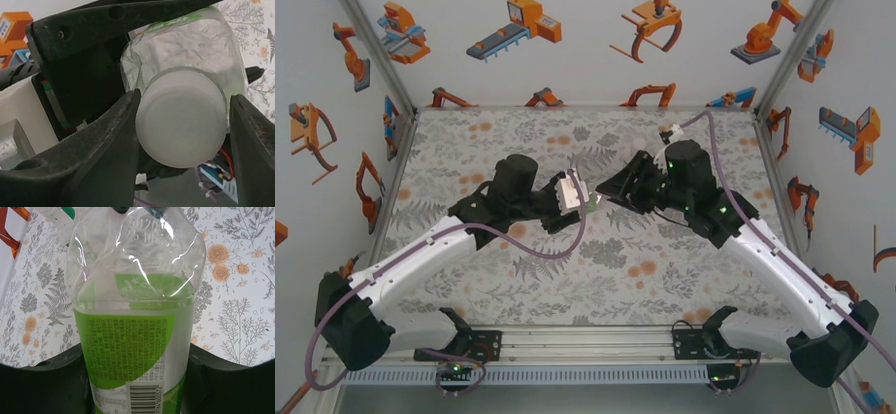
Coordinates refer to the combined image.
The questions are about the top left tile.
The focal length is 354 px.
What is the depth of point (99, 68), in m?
0.216
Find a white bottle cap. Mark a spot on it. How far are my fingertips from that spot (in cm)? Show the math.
Where the fingertips would meet: pixel (185, 99), depth ≈ 14.9 cm
White bottle cap: pixel (181, 119), depth ≈ 12.9 cm
Forward = object depth - fingertip depth = 12.9 - 14.9 = -2.0 cm
Right of the fingertips ≈ -0.1 cm
Down from the fingertips ≈ 0.5 cm
Total distance = √(forward² + right² + down²) = √((-2.0)² + (-0.1)² + 0.5²) = 2.1 cm
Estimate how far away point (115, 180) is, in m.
0.086
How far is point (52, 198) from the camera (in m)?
0.049
